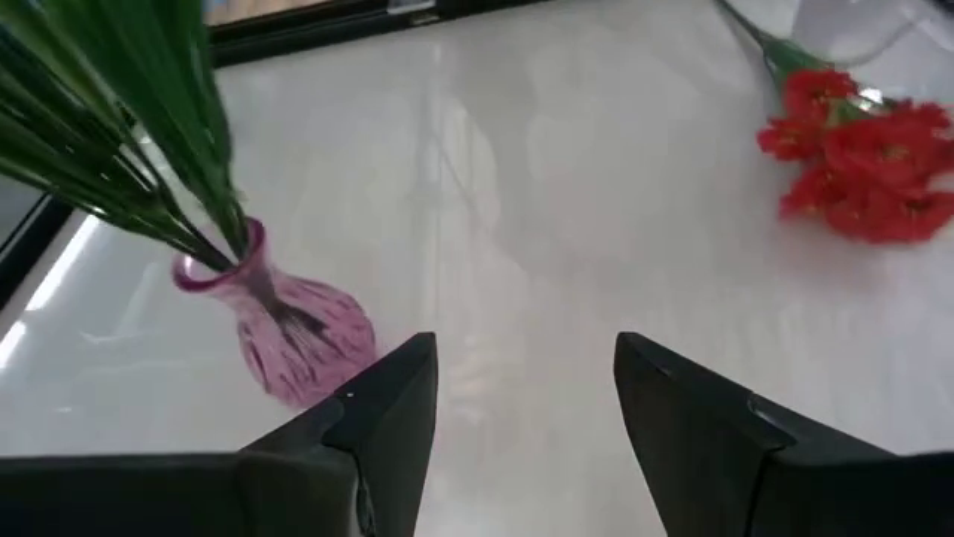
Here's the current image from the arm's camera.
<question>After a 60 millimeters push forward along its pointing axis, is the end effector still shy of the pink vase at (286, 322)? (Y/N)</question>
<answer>Y</answer>
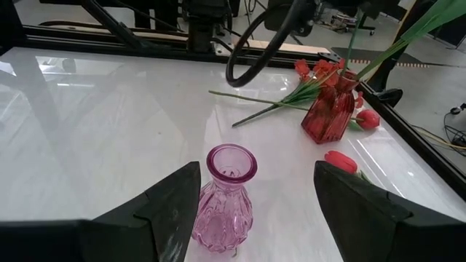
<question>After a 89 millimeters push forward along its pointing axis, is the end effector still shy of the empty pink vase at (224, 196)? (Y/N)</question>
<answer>N</answer>
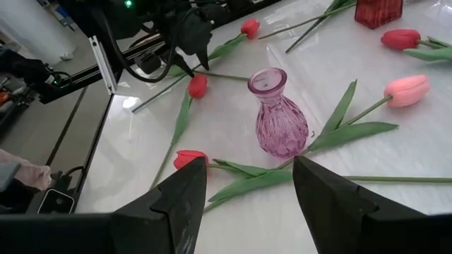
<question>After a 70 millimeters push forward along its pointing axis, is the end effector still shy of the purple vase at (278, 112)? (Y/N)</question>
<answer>Y</answer>
